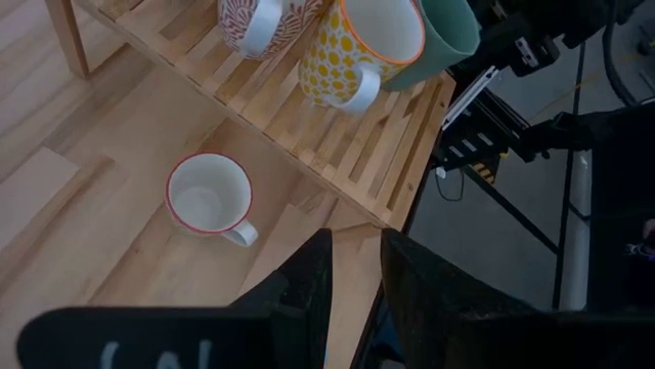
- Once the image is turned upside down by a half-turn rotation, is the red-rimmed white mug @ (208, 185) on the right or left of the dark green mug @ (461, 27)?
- right
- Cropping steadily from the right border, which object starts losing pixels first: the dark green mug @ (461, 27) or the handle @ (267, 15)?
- the dark green mug
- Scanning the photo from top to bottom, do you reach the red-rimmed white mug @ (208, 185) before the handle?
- no
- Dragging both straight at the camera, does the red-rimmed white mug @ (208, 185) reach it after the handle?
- yes
